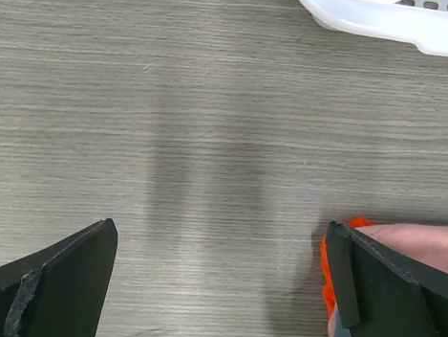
To protect a centred gripper from the white basket located at 438,32, on which side should a bumper pad go, left or right?
[A] right [B] left
=> [A]
Suppose the white basket located at 438,32 moved straight down the image without any sideways drift. Would it end up in the right half of the frame?
[A] yes [B] no
=> [A]
